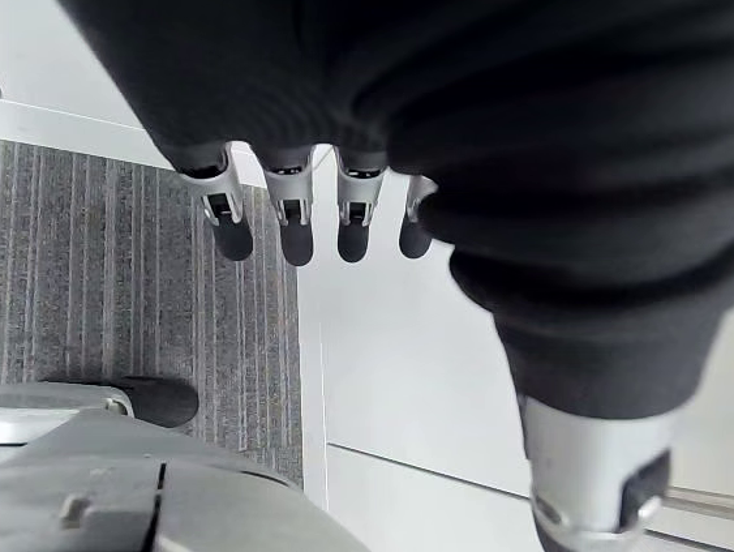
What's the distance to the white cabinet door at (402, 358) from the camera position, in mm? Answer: 444 mm.
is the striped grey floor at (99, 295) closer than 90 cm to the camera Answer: Yes.
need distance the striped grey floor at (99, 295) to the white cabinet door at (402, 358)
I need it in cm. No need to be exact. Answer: 38 cm.
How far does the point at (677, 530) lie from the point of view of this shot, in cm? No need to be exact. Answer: 19 cm.
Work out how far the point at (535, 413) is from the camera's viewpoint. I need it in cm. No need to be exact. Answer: 7 cm.
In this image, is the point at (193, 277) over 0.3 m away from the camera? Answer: Yes.
